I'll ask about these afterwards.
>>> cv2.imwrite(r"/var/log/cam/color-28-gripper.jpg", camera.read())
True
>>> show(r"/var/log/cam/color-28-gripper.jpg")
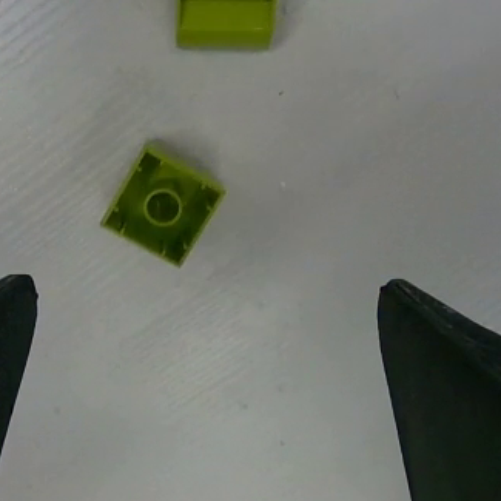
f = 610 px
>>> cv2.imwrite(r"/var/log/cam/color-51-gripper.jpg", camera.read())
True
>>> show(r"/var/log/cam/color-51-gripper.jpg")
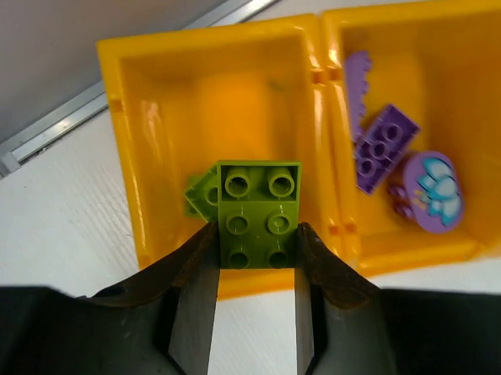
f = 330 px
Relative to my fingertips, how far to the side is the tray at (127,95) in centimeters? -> For the tray at (127,95): 7.1cm to the left.
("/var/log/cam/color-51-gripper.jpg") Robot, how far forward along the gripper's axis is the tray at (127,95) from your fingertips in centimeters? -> 7.2cm from the fingertips.
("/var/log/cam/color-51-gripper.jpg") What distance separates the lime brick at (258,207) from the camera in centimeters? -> 12.7cm.
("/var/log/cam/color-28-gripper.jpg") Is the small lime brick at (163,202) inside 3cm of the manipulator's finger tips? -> no
